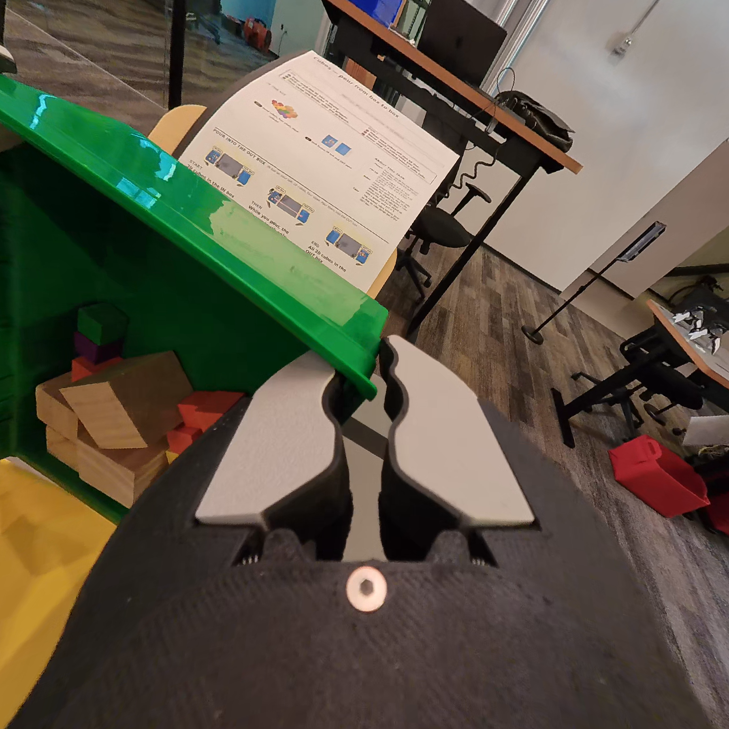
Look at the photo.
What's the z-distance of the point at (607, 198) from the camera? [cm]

The depth is 366 centimeters.

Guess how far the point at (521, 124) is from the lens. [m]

1.19 meters from the camera.

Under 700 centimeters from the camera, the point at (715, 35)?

yes

